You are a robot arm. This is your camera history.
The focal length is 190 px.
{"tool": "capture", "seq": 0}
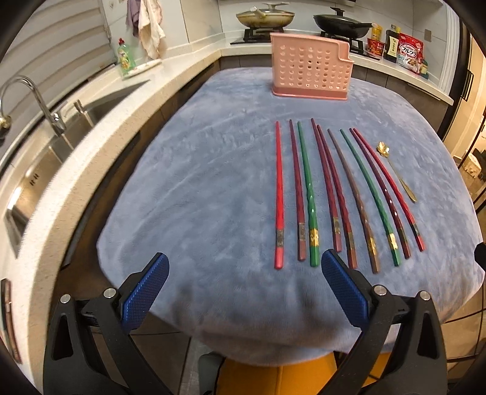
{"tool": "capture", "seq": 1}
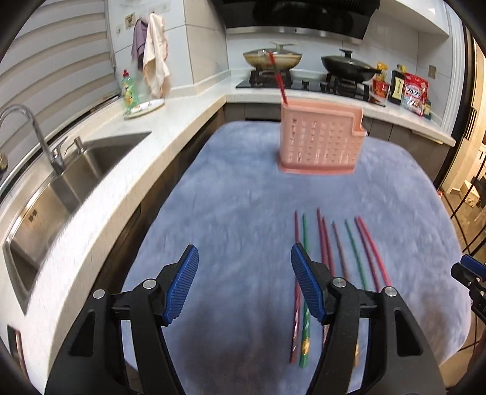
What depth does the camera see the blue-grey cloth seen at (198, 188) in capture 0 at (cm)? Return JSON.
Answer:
{"estimate_cm": 23.2}
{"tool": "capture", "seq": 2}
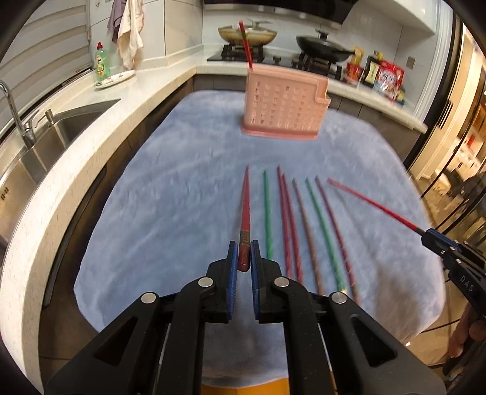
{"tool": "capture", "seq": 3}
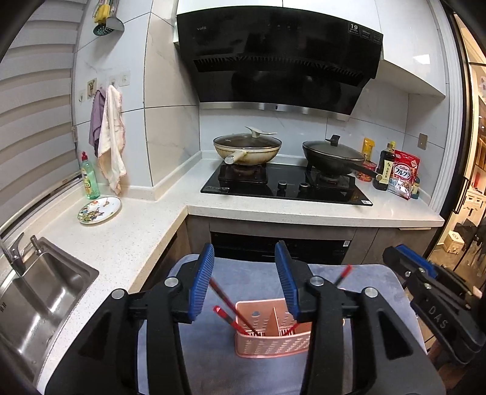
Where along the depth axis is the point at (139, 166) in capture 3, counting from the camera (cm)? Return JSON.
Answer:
{"estimate_cm": 63.2}
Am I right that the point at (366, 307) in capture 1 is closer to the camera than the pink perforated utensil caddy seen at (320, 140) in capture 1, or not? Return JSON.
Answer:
{"estimate": true}
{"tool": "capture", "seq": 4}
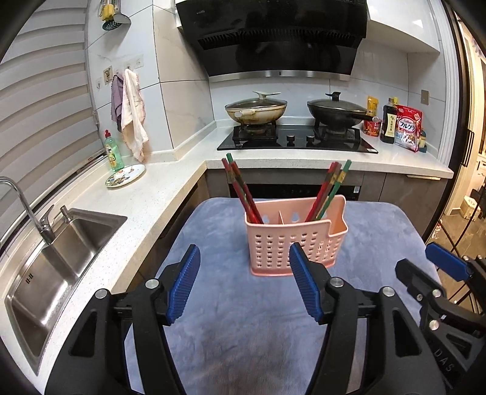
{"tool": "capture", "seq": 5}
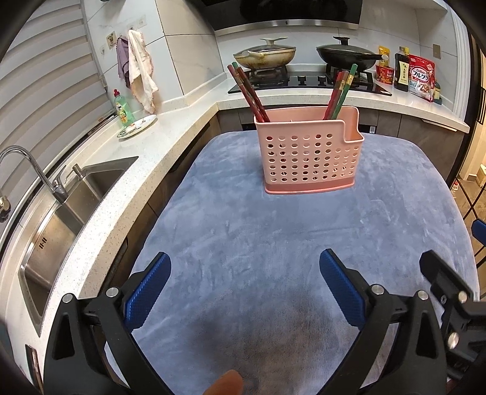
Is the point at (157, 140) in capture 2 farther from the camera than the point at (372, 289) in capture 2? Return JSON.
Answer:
{"estimate": true}
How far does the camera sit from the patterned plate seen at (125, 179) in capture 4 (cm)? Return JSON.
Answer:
{"estimate_cm": 67.4}
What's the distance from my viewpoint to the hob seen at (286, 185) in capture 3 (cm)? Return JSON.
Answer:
{"estimate_cm": 76.4}
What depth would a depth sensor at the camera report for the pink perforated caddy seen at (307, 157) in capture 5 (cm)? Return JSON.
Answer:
{"estimate_cm": 28.9}
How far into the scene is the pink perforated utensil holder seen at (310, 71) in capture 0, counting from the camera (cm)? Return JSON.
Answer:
{"estimate_cm": 31.2}
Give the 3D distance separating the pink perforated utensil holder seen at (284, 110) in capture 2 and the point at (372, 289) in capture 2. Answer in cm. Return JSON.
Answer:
{"estimate_cm": 36.5}
